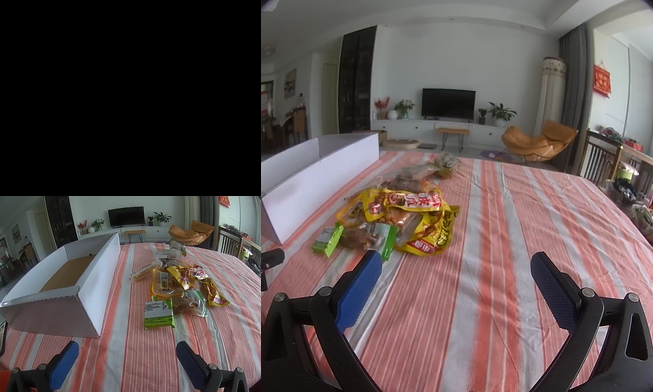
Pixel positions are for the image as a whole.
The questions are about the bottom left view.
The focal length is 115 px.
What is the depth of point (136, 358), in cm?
16.9
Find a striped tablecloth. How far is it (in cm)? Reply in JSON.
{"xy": [125, 367], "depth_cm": 16.1}
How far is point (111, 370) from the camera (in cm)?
15.9
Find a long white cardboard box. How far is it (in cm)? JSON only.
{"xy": [95, 285], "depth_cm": 19.8}
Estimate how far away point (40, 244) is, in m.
2.757
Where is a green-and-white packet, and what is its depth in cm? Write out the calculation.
Location: (159, 316)
Edge pixels: (144, 317), (173, 313)
Span in pixels = sqrt((173 - 144)^2 + (317 - 313)^2) = 29 px
Real span ≈ 5.4 cm
Distance from the camera = focal length * real span / span in pixels = 115 * 5.4 / 29 = 21.4 cm
